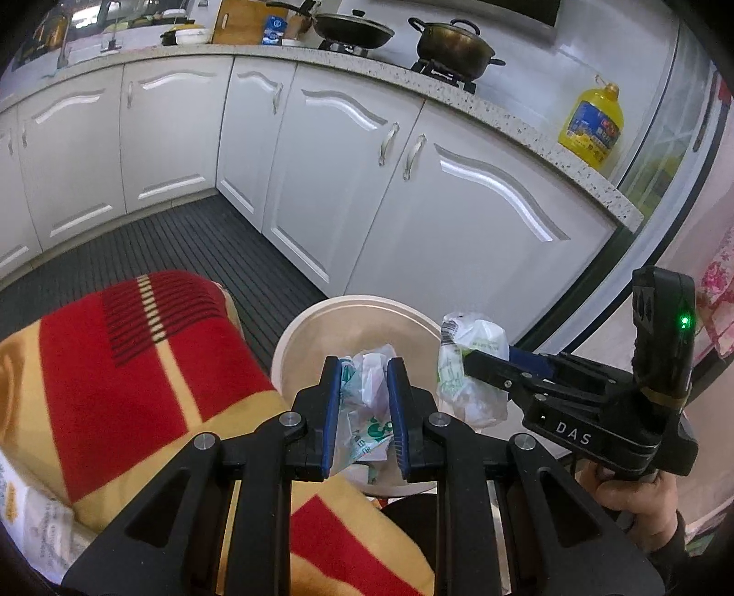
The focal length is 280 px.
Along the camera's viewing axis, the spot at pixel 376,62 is 46 cm out.
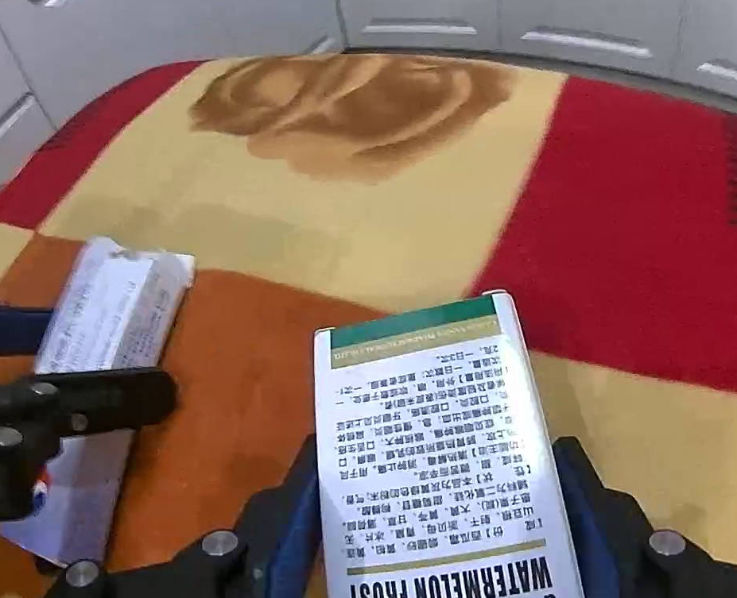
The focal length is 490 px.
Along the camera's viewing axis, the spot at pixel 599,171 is 18 cm out.
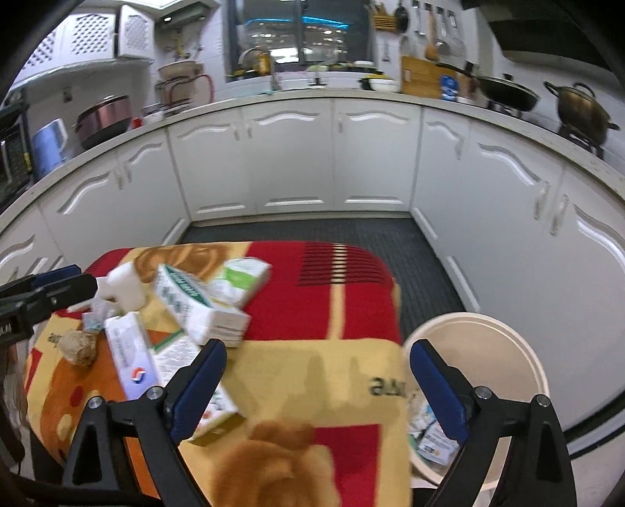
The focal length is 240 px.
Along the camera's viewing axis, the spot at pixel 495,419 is 5 cm out.
